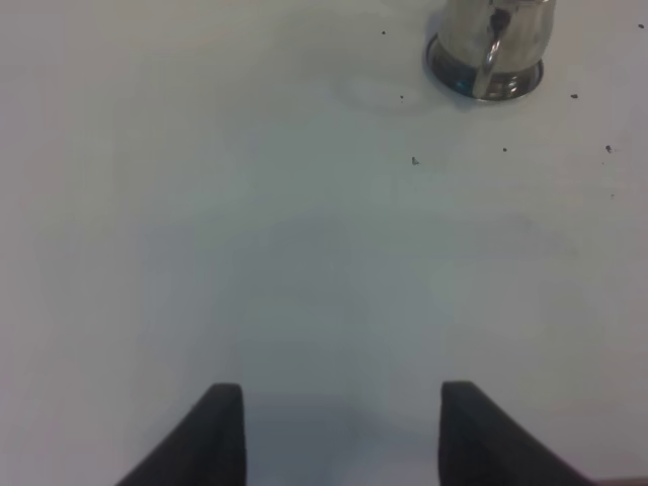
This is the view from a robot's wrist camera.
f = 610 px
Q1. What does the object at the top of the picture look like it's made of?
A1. It seems to be made of polished metal.

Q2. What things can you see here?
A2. A shiny handled container, a pale tabletop, dark specks and two gripper fingers.

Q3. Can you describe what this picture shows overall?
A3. A mostly bare, pale surface fills the view, with a shiny container partly cut off at the top edge and some small dark specks scattered near it. Two dark gripper fingers reach in from the bottom.

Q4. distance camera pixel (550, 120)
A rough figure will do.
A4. ~47 centimetres

